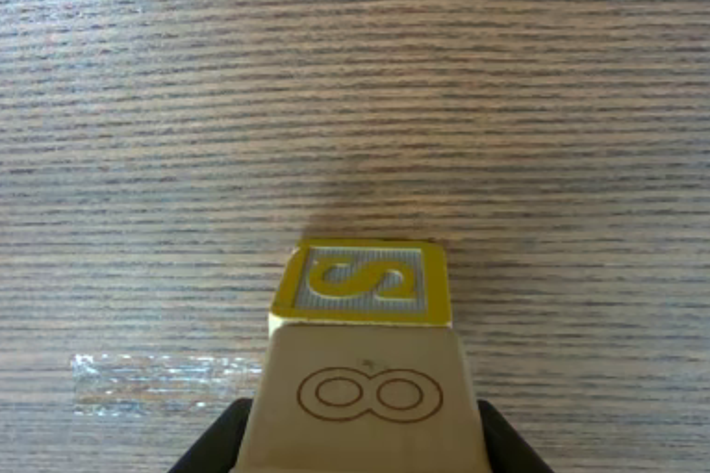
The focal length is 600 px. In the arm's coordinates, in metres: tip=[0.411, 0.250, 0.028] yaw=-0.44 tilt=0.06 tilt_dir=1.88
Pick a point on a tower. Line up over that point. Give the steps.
Tower: at (367, 405)
Going straight down, the gripper lands at: (370, 303)
Offset right in the picture ≈ 0.001 m
Offset up in the picture ≈ 0.014 m (as if seen from straight overhead; perspective puts the point's pixel below the landing spot)
Picture right, in the arm's axes = (cos(yaw), sin(yaw)) = (cos(-0.44), sin(-0.44)) = (0.905, -0.426)
Picture up, in the arm's axes = (-sin(yaw), cos(yaw)) = (0.426, 0.905)
Move = offset right × picture right + offset up × picture up = 0.001 × (0.905, -0.426) + 0.014 × (0.426, 0.905) = (0.007, 0.012) m
Target = tip + move = (0.411, 0.250) + (0.007, 0.012) = (0.418, 0.262) m
Length of the move = √(0.007² + 0.012²) = 0.014 m
Lined up already (within 0.02 m)? 0.014 < 0.02, so yes
